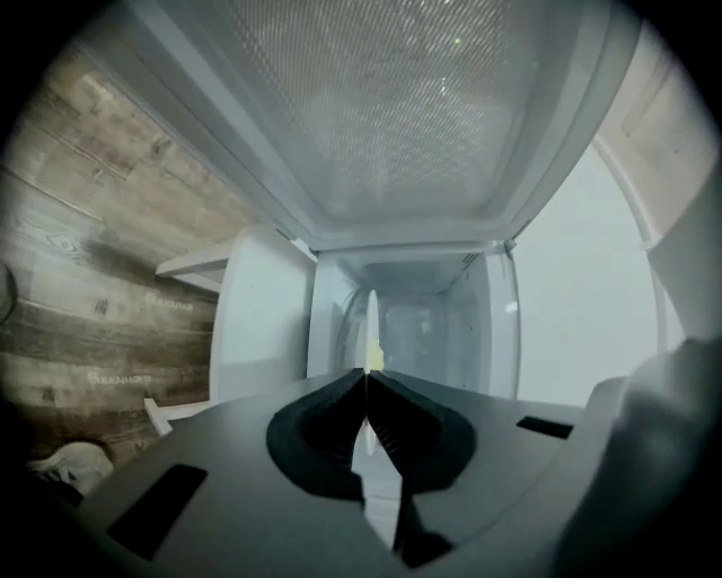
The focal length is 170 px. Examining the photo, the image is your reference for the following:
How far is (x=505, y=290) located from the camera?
149 millimetres

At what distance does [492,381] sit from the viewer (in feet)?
0.44

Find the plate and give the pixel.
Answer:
(369,329)

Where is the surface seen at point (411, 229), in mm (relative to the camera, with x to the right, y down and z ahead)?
(50, -61, 169)

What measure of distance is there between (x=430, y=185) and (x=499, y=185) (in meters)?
0.06

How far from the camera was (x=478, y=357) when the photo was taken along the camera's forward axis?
166 mm

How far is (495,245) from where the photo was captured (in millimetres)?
159

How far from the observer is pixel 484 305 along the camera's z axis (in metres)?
0.17

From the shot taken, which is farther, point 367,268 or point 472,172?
point 367,268

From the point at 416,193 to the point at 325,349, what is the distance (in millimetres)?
183

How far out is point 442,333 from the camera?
0.37 metres

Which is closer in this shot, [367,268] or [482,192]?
[482,192]

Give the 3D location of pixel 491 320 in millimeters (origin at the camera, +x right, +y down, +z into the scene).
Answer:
(131, 33, 149)

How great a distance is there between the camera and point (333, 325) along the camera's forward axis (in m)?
0.20

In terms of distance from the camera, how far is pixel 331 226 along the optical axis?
7.18 inches

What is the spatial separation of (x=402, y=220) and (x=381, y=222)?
0.070ft

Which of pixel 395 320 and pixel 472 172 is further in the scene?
pixel 395 320

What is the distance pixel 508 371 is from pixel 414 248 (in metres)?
0.17
